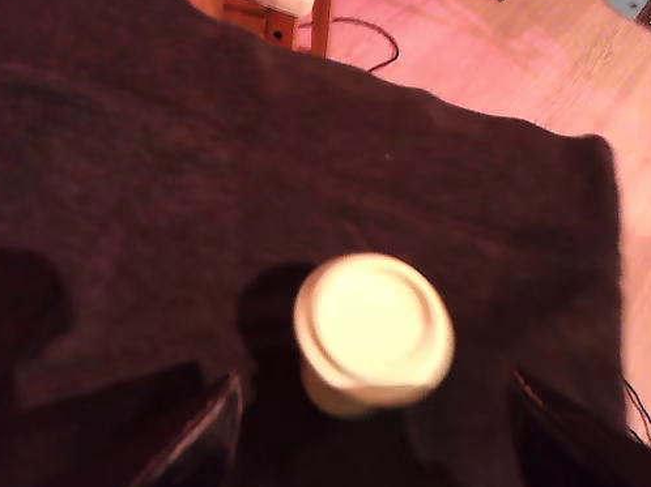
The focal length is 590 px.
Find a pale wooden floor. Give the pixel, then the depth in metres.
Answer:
(511, 58), 1.457 metres

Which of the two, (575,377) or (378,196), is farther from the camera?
(378,196)

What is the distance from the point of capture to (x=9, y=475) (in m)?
0.14

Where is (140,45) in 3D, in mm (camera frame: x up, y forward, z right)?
(69, 212, -64)

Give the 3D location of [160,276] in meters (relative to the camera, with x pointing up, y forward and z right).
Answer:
(-0.009, 0.170, -0.047)

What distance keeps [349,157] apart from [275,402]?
9.0 centimetres

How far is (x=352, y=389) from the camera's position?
12.7cm

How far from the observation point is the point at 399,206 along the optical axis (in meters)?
0.20

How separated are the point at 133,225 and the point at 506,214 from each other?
4.78 inches

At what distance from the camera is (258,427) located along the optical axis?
0.503 ft

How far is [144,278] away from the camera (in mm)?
169

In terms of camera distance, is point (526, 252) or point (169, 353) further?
point (526, 252)

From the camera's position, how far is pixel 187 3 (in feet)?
0.76

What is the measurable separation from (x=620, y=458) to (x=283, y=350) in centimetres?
10.3

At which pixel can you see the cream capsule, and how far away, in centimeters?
[374, 332], 13.1 centimeters

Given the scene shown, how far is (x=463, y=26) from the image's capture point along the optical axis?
1.49 meters

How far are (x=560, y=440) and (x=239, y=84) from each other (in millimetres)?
168

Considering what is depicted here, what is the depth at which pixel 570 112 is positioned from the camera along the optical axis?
4.545 feet

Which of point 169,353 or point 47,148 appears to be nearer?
point 169,353
